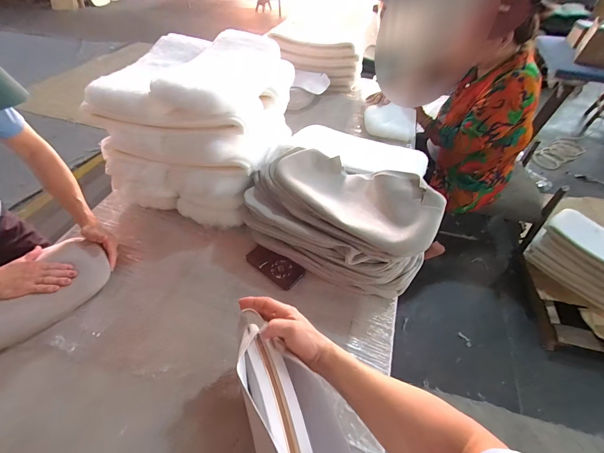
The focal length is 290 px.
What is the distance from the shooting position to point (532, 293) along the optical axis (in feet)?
4.95

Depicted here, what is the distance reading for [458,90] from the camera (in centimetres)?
128.7

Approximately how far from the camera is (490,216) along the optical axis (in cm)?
171.7

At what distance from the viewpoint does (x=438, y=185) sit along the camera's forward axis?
1415 mm

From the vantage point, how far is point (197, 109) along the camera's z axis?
718 millimetres

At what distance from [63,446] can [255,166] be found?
0.71 metres

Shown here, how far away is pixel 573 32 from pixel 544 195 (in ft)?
3.49

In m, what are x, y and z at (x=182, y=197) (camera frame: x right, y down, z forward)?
(-0.355, -0.085, 0.876)

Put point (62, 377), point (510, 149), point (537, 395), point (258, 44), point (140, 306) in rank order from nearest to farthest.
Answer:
point (62, 377) → point (140, 306) → point (258, 44) → point (510, 149) → point (537, 395)

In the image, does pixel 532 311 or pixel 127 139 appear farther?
pixel 532 311

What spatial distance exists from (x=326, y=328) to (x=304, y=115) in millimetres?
1005

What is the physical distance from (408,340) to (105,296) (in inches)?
52.48

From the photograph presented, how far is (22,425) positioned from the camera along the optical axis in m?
0.57

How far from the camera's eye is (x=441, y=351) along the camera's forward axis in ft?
4.72

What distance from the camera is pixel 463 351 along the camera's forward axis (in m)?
1.43

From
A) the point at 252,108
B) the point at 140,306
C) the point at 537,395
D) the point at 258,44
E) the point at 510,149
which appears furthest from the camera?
the point at 537,395

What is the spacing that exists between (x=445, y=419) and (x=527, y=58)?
49.53 inches

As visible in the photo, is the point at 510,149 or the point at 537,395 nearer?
the point at 510,149

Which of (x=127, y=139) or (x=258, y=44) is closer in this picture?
(x=127, y=139)

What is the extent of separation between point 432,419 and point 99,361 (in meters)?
0.68

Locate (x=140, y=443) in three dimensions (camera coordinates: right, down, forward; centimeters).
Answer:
(-31.1, 41.6, 56.5)

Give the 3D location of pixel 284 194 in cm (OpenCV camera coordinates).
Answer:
(-4.6, -8.6, 78.8)

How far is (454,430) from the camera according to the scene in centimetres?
35.4
